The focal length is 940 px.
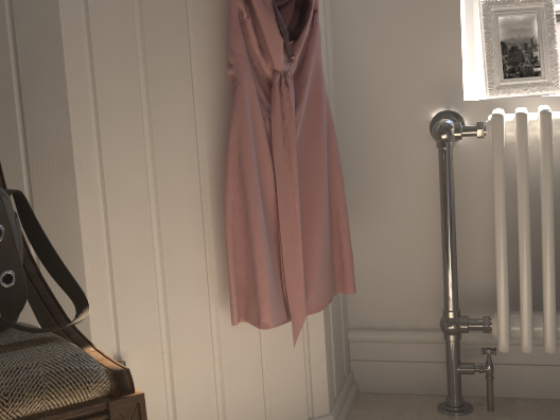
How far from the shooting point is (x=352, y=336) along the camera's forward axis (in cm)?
227

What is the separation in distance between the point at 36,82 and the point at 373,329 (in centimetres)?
104

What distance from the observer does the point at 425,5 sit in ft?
6.92

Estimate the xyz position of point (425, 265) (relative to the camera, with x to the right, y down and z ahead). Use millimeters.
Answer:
(341, 130, 2216)

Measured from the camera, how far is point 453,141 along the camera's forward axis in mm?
2049

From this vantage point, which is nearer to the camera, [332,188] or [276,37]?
[276,37]

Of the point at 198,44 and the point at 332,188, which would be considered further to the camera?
the point at 332,188

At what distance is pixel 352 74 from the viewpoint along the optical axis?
217cm

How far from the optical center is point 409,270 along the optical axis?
2.23m

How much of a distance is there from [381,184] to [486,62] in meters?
0.36

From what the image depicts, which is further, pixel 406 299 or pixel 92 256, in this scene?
pixel 406 299

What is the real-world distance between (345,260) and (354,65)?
1.58ft

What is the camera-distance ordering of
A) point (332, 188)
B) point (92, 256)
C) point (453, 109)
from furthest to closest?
point (453, 109), point (332, 188), point (92, 256)

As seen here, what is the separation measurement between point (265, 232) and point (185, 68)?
13.7 inches

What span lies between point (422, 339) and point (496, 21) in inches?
29.7

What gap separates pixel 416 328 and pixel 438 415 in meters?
0.22

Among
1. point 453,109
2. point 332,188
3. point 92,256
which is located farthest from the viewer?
point 453,109

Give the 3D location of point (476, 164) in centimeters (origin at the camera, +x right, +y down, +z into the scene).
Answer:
(45, -10, 215)

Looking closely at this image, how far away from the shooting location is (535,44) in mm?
2144

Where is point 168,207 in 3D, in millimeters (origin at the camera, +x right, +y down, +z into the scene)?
(-214, -5, 1776)

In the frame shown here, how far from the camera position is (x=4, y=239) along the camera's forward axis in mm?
1237

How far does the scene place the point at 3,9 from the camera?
1.65 metres

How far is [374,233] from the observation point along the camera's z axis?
2.23m
